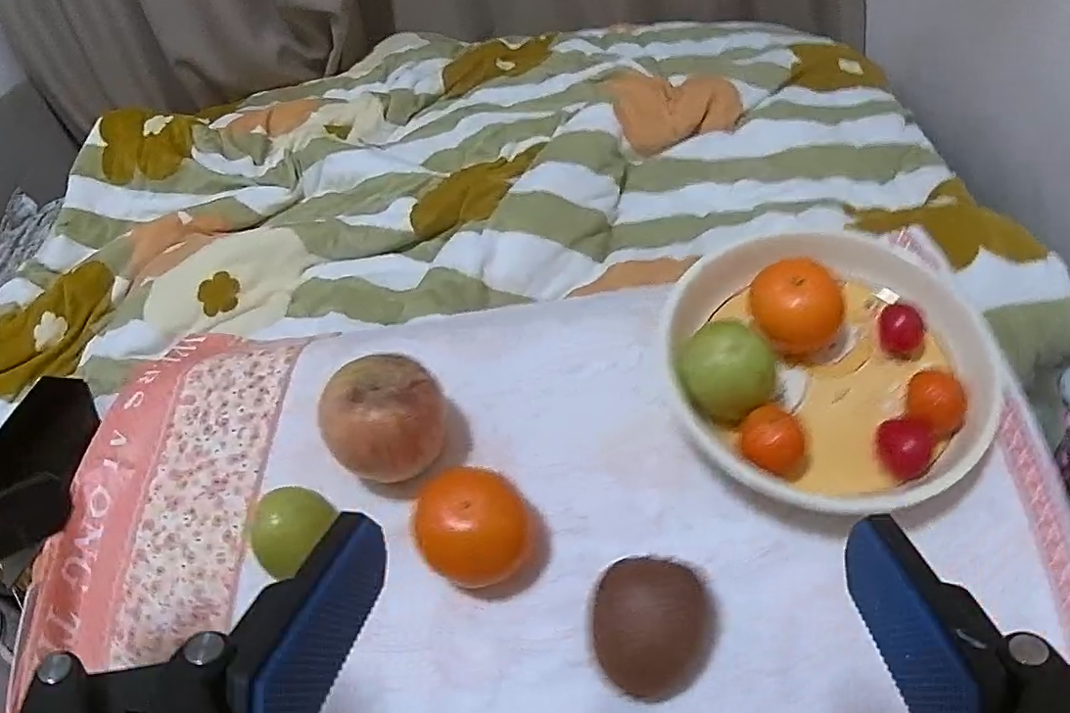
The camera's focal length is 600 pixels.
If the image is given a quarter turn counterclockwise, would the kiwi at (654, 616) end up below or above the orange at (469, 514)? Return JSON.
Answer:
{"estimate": "above"}
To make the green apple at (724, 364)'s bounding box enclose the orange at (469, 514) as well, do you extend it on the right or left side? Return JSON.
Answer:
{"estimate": "left"}
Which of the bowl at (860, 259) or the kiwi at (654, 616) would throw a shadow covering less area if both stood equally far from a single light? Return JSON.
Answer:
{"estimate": "the kiwi"}
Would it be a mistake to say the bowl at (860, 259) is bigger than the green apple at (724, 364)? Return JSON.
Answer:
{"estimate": "no"}
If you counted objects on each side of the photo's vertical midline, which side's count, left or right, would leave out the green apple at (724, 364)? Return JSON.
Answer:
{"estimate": "left"}
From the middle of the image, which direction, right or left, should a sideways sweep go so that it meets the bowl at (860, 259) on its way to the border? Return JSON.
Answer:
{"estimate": "right"}
